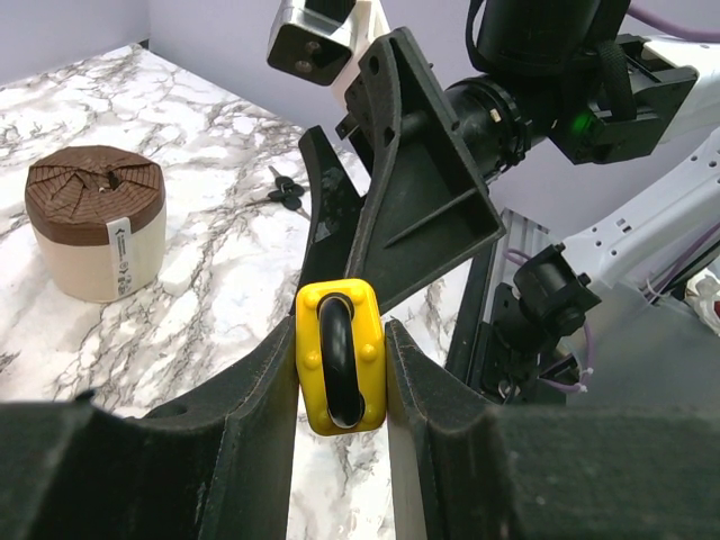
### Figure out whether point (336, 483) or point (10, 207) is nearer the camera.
point (336, 483)

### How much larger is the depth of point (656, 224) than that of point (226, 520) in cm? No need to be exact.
approximately 37 centimeters

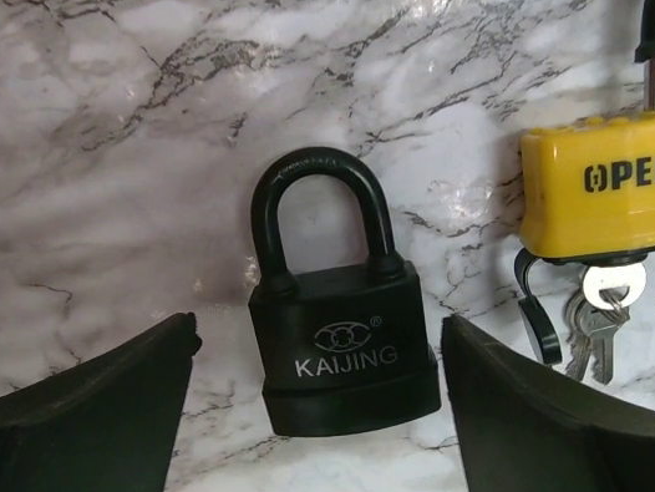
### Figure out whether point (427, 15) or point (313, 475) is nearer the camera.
point (427, 15)

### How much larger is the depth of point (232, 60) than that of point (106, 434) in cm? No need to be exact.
approximately 5 centimeters

